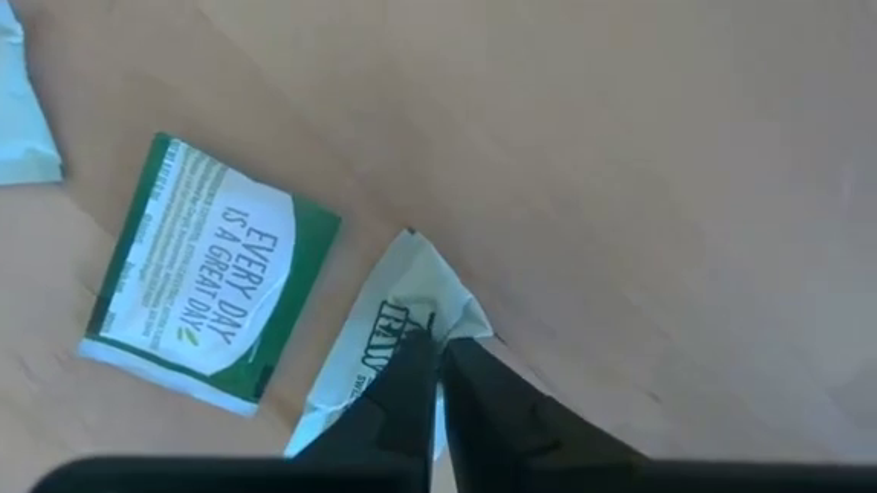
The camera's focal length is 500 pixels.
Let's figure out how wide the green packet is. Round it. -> 0.04 m
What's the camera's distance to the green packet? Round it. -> 0.11 m
